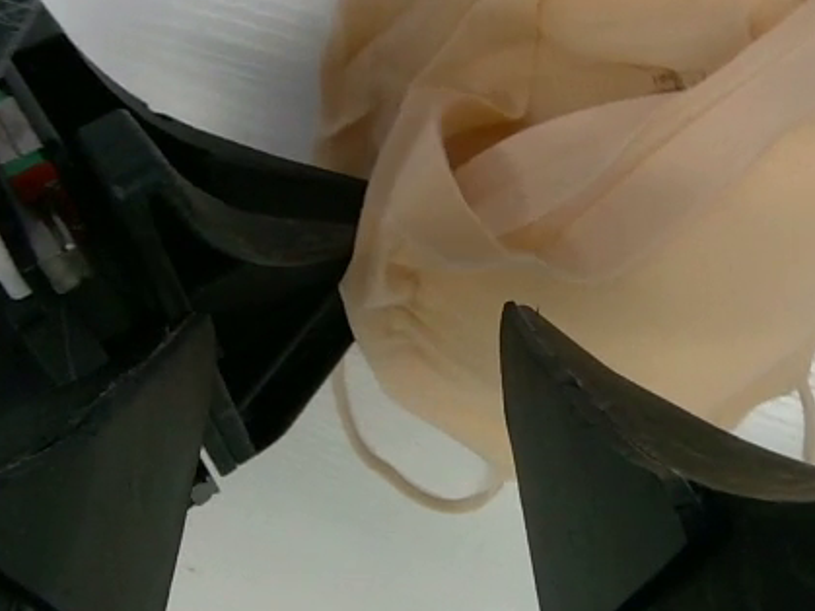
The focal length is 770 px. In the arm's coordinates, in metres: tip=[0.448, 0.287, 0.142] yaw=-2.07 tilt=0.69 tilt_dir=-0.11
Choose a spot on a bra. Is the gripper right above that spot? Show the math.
Bra: pixel (633, 141)
Where the gripper would land: (465, 206)
Error right in the image: about 0.049 m
Error up in the image: about 0.031 m
Image right, in the arm's axes = (cos(yaw), sin(yaw)) = (cos(-2.07), sin(-2.07)) = (-0.479, -0.878)
Image up, in the arm's axes = (-sin(yaw), cos(yaw)) = (0.878, -0.479)
Move = error right * image right + error up * image up = 0.049 * (-0.479, -0.878) + 0.031 * (0.878, -0.479) = (0.004, -0.058) m
New position = tip + move = (0.448, 0.287) + (0.004, -0.058) = (0.452, 0.229) m
Length of the move = sqrt(0.004^2 + (-0.058)^2) = 0.058 m
Lined up (within 0.02 m)? 0.058 >= 0.02, so no
